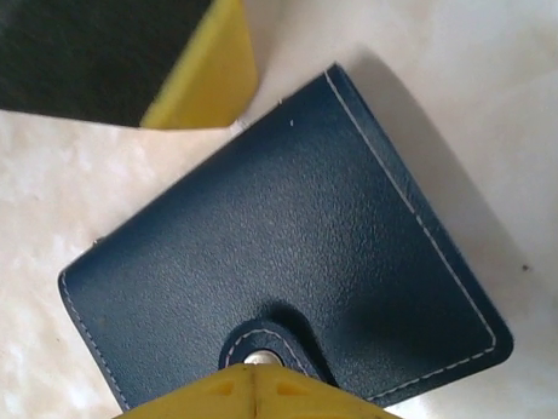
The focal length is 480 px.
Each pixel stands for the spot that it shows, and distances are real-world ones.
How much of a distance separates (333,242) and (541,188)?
48 mm

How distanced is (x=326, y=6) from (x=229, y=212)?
58 mm

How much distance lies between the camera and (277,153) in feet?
0.376

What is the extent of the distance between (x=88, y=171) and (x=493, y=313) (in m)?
0.127

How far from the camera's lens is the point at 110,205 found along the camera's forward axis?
0.508 feet

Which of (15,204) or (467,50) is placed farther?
(15,204)

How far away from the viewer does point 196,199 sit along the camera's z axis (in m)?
0.123

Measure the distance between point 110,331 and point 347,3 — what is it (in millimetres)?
111

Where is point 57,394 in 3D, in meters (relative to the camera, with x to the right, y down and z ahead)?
(-0.083, 0.069, 0.173)

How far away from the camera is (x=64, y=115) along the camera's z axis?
3.50 inches

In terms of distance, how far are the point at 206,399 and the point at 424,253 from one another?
0.056m

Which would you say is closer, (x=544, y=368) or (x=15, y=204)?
(x=544, y=368)

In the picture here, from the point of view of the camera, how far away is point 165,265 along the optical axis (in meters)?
0.127

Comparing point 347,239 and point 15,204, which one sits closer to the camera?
point 347,239

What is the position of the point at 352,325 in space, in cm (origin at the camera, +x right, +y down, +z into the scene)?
(1.7, 2.7, 11.2)

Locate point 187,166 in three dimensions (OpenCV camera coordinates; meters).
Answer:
(-0.028, -0.013, 0.143)

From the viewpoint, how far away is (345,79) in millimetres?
110

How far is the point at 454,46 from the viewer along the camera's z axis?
113 millimetres

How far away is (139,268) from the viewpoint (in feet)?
0.425

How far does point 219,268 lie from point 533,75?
86mm

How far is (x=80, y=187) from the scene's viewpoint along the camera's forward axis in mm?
159
